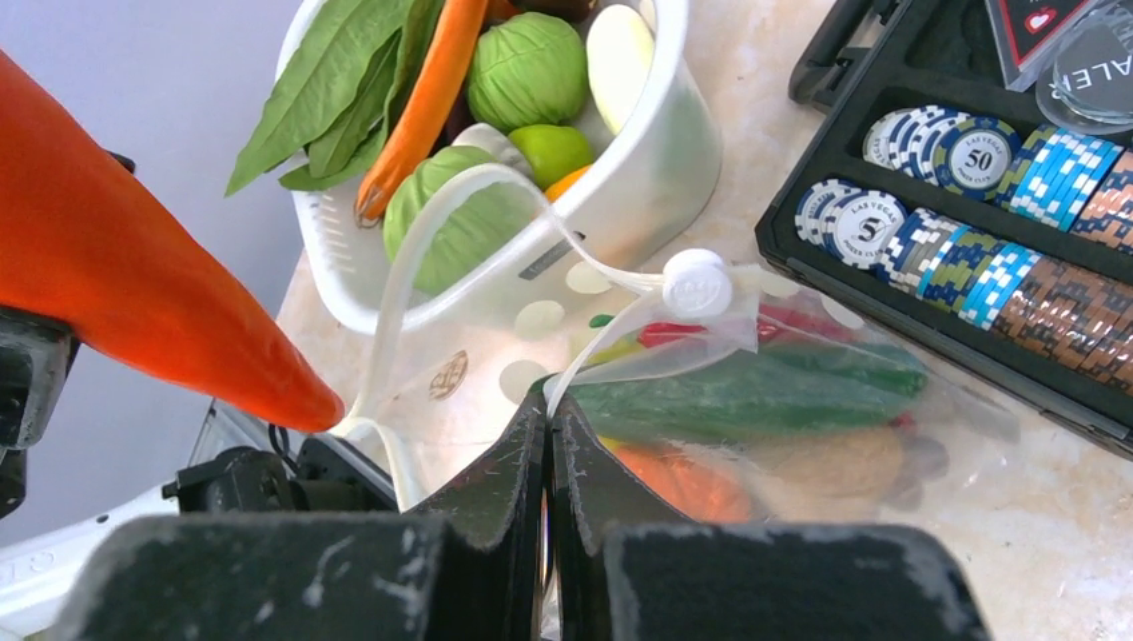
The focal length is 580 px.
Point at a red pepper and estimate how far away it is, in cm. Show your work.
Pixel: (107, 267)
Endpoints: (76, 331), (179, 226)
Span in the image = √((179 − 76)² + (331 − 226)²) = 147 px
True span ≈ 3.0 cm
Depth = focal length × true span ÷ span in the image = 580 × 3.0 ÷ 147 = 11.8 cm
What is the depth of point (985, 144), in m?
0.275
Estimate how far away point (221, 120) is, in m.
0.624
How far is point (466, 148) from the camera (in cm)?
36.1
